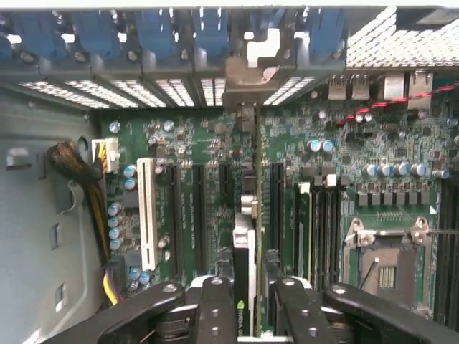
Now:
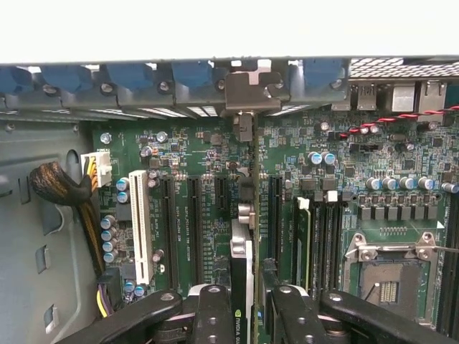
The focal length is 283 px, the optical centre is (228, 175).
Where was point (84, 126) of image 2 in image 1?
[94, 116]
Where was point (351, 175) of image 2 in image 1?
[347, 163]
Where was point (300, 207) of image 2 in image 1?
[301, 191]
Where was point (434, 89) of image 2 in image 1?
[422, 79]
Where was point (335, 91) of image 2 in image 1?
[336, 60]
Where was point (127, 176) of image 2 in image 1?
[135, 163]
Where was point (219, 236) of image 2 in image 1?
[223, 223]
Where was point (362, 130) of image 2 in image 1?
[357, 118]
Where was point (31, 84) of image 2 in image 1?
[64, 50]
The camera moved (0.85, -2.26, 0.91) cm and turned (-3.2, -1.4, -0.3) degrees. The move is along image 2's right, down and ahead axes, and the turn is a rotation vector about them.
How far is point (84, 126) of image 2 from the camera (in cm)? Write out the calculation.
Same point in image 1: (94, 116)
Lens distortion: small
Without the rotation = (94, 116) rotated by (3.2, 1.4, 0.3) degrees = (101, 99)
Shift in y = 99 - 126 = -27 px
Pixels from centre = 99 - 175 = -76 px
Depth = (focal length * move down - pixels from centre * move ahead) / shift = (283 * (-2.26) - (-76) * 0.91) / (-27) = (-639.58 - (-69.16)) / (-27) = -570.42 / (-27) = 21.1 cm
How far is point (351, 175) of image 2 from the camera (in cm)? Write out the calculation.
Same point in image 1: (347, 163)
Lens distortion: small
Without the rotation = (347, 163) rotated by (3.2, 1.4, 0.3) degrees = (356, 148)
Shift in y = 148 - 175 = -27 px
Pixels from centre = 148 - 175 = -27 px
Depth = (focal length * move down - pixels from centre * move ahead) / shift = (283 * (-2.26) - (-27) * 0.91) / (-27) = (-639.58 - (-24.57)) / (-27) = -615.01 / (-27) = 22.8 cm
